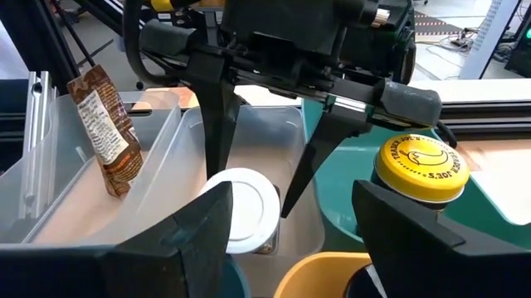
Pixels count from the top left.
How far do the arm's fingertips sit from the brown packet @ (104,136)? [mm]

208

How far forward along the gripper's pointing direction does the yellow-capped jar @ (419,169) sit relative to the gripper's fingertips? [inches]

1.6

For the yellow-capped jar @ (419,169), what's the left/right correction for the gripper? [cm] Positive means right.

+7.5

